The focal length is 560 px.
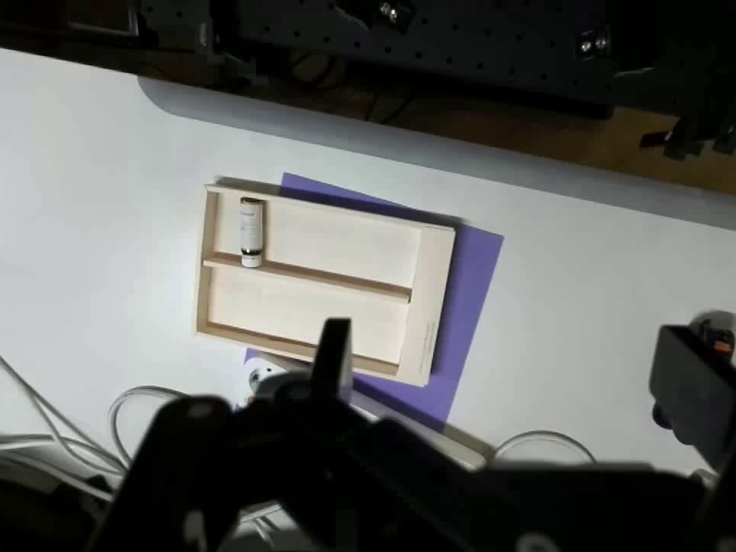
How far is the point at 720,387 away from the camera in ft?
0.404

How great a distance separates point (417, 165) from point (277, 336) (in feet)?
0.860

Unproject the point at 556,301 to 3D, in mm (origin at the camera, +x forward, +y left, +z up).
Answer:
(620, -212, -29)

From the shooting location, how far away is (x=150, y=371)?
73.3 cm

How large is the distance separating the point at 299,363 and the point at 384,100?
876mm

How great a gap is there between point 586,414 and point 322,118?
0.456 m

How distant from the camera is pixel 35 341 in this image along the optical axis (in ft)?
2.466

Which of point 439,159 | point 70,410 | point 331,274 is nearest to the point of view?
point 439,159

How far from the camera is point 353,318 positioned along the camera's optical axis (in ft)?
2.170

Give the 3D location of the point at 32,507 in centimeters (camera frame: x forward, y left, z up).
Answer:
(78.2, 44.9, -31.1)

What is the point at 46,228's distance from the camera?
71.2 centimetres

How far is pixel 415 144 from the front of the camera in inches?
24.28

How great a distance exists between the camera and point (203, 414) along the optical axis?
0.350ft

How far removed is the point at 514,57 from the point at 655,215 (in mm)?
223

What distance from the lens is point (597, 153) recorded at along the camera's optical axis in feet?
4.366

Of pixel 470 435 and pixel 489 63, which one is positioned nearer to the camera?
pixel 489 63

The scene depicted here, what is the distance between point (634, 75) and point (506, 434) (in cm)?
41.6

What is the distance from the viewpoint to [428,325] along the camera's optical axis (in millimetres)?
640

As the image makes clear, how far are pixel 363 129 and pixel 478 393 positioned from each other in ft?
1.094

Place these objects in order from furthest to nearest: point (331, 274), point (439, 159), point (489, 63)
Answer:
point (331, 274) → point (439, 159) → point (489, 63)

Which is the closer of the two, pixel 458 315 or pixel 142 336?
pixel 458 315

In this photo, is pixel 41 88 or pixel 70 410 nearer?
pixel 41 88

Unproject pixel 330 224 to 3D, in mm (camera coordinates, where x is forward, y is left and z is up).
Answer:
(643, 43, 59)
